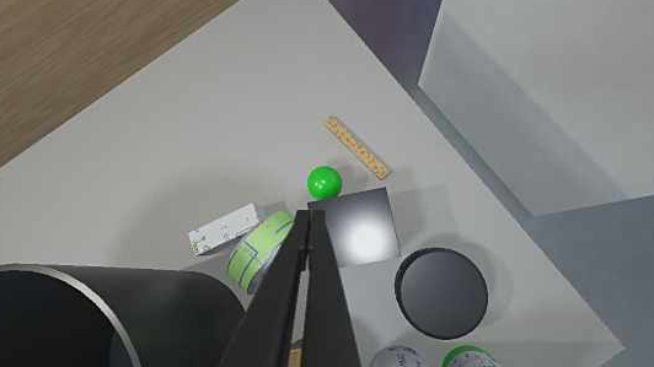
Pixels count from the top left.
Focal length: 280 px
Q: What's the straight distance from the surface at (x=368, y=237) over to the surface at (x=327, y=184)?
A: 0.074 m
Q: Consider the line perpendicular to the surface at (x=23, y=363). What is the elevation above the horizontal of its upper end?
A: 7 deg
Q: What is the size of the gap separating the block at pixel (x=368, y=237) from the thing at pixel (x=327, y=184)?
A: 0.006 m
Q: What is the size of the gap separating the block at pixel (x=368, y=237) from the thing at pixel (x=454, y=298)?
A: 0.010 m
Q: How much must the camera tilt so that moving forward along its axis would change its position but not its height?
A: 74 deg
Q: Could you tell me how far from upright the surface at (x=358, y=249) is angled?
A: 90 deg
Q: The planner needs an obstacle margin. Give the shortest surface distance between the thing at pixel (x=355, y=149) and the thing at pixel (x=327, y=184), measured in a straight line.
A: 0.033 m
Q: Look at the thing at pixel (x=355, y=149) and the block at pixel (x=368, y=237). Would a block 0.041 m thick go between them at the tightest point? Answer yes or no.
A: No
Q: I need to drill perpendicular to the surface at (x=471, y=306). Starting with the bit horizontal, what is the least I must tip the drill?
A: 90 deg
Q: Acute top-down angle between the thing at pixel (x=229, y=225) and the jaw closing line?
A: 23 deg
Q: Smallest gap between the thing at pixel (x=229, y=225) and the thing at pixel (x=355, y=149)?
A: 0.123 m
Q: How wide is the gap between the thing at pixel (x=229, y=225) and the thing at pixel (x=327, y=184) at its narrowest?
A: 0.061 m
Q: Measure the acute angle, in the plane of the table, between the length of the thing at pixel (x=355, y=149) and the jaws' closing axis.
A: 48 deg
